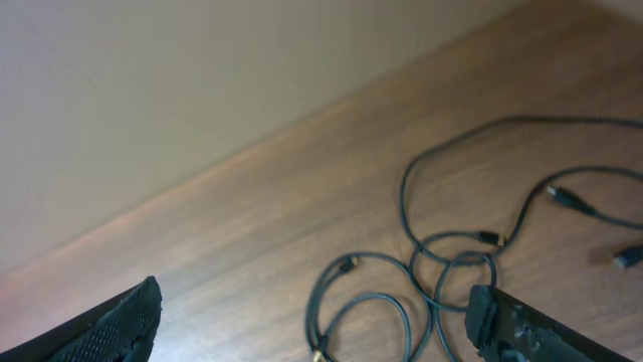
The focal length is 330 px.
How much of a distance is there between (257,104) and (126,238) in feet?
1.164

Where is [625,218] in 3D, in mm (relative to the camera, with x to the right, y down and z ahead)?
(344, 43, 361)

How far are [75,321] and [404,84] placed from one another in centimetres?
58.7

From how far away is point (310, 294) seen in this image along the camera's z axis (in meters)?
0.435

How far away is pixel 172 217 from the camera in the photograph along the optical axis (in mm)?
596

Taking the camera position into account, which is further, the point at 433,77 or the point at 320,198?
the point at 433,77

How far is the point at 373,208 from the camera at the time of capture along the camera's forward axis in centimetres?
47.1

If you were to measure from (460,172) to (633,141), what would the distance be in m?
0.204

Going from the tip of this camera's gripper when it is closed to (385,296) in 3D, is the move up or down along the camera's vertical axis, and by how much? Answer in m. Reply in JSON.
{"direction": "down", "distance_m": 0.107}

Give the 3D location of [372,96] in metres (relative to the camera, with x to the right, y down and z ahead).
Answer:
(0.099, -0.153, 0.593)

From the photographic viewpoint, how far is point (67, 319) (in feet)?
1.808

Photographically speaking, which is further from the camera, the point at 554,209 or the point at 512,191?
the point at 512,191

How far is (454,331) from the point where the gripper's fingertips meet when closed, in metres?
0.332

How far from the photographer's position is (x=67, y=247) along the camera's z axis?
0.651 meters

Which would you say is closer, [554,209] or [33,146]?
[554,209]

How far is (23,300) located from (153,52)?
0.547m

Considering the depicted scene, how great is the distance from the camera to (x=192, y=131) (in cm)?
56.5

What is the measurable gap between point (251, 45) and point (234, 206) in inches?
10.30

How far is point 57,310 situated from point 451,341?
0.646 meters

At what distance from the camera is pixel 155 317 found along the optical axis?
0.094 meters

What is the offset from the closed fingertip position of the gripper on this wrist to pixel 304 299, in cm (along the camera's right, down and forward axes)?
(-1.7, 12.3, 33.9)

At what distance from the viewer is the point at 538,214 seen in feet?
1.293

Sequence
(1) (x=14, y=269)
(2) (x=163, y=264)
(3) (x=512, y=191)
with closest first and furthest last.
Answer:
(3) (x=512, y=191), (2) (x=163, y=264), (1) (x=14, y=269)

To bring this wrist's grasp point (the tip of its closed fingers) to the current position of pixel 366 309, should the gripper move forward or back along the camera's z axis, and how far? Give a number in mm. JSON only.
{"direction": "forward", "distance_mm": 307}

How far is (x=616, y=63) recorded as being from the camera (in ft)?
1.527

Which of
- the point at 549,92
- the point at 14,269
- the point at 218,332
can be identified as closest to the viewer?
the point at 218,332

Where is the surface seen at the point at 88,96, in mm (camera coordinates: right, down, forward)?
(-331, -122, 466)
